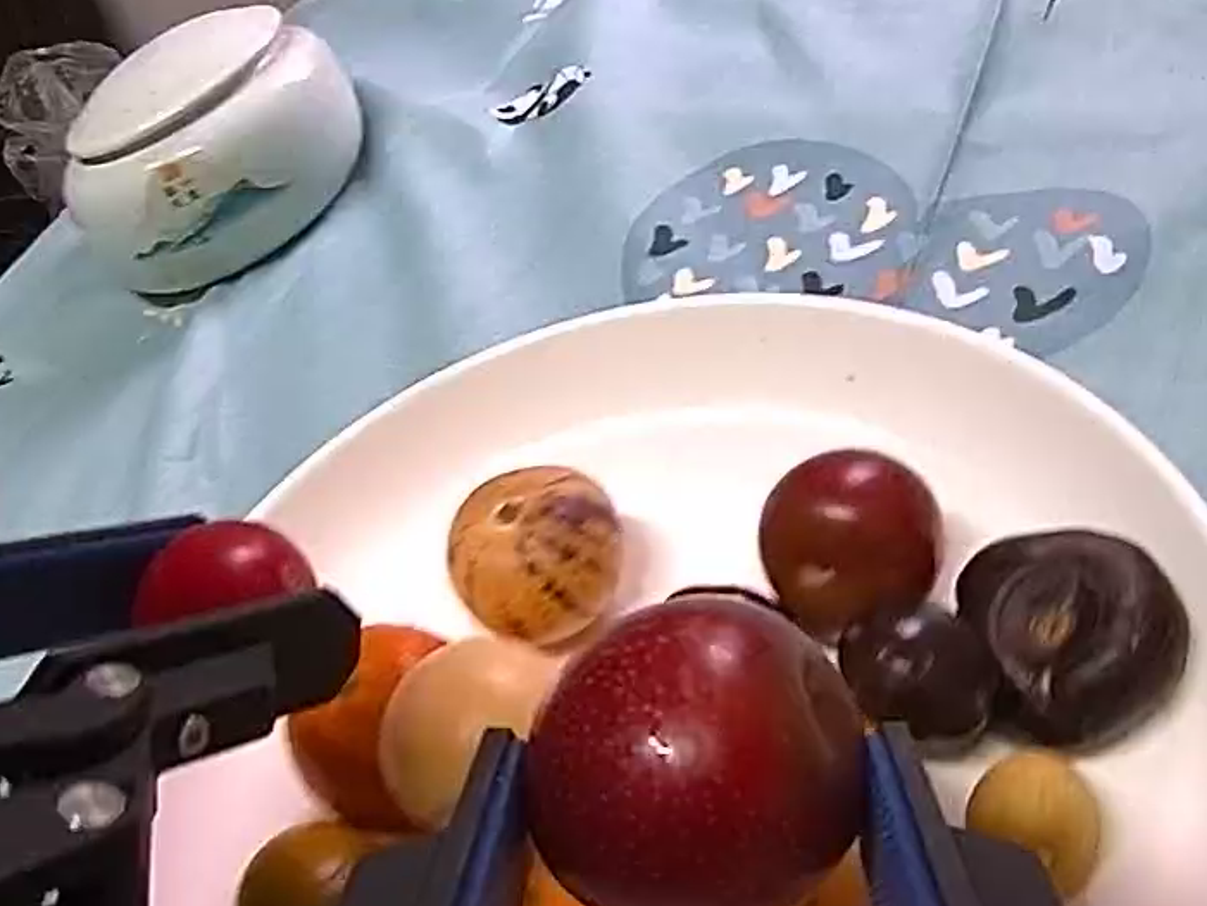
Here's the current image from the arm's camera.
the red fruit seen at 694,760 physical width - 3.7cm
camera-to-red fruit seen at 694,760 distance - 10.1cm
